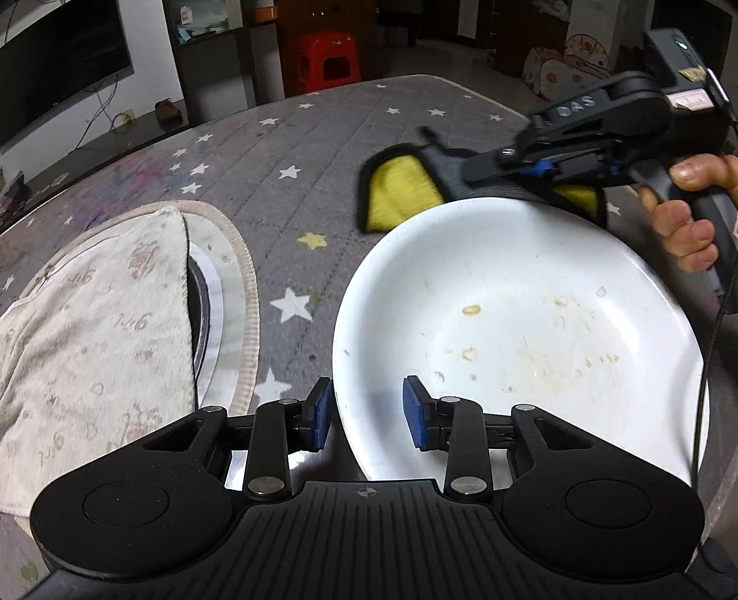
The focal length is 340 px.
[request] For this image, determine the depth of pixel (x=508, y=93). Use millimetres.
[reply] 2363 mm
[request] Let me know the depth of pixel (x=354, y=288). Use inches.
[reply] 6.9 in
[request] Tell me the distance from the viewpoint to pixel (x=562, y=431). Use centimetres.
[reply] 7.9 cm
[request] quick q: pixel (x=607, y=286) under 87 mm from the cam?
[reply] No
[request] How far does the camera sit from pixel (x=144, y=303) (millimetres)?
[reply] 226 mm
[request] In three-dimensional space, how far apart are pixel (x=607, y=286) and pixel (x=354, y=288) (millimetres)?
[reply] 182 mm
